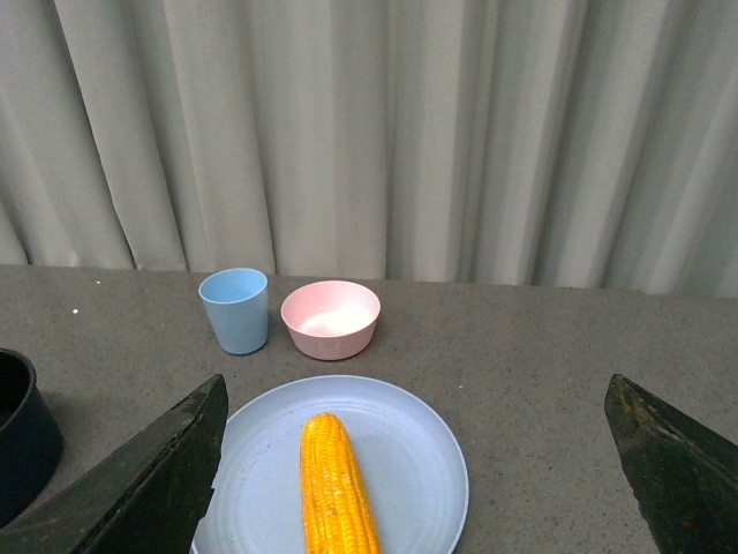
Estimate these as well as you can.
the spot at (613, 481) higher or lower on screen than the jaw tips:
Lower.
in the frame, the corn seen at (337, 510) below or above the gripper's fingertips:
Below.
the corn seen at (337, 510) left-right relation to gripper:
Left.
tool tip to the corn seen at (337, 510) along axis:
12.4 centimetres.
